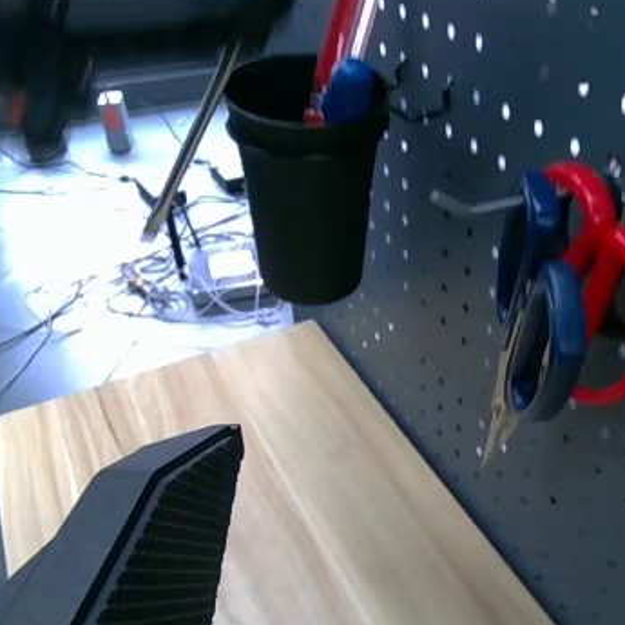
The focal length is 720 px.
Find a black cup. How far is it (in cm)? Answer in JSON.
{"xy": [305, 173], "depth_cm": 34.0}
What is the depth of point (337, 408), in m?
0.588
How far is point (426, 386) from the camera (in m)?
0.501
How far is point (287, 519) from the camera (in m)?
0.497
